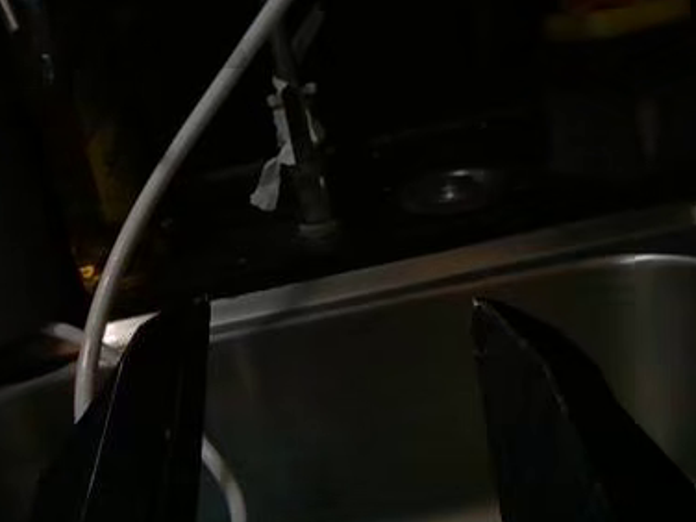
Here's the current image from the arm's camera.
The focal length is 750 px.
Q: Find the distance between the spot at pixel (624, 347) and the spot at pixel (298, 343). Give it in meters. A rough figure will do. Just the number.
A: 0.21
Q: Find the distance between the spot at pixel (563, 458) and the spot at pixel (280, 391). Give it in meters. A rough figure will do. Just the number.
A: 0.43
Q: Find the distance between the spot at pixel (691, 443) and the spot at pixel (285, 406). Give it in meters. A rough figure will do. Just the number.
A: 0.26
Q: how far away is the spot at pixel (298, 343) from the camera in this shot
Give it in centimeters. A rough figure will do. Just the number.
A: 49
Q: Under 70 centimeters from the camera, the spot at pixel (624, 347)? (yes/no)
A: Yes
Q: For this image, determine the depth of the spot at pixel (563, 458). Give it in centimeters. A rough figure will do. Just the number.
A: 8
